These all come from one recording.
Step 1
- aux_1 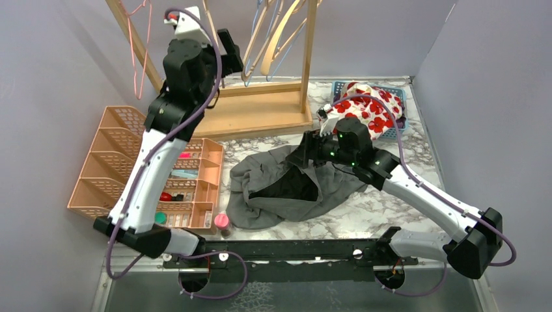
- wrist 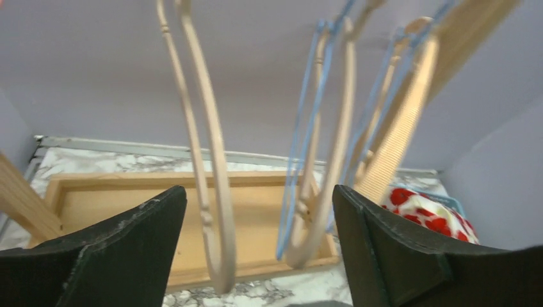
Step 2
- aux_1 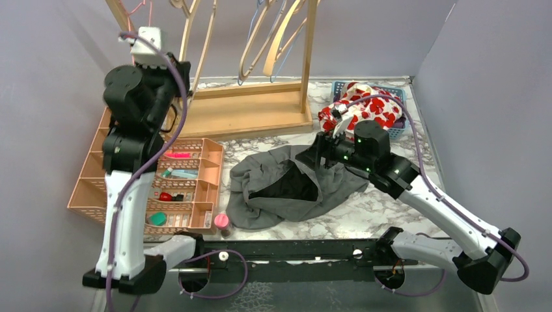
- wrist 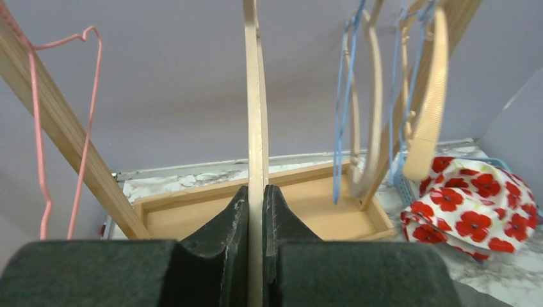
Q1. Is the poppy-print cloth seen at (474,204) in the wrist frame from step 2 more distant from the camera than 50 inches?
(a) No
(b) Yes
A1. a

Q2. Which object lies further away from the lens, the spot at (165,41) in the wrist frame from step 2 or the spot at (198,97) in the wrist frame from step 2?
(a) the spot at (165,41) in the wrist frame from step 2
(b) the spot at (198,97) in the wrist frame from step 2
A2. b

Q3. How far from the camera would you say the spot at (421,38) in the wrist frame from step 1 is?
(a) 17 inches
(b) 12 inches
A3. b

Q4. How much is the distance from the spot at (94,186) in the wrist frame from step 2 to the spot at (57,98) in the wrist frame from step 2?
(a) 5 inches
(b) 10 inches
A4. a

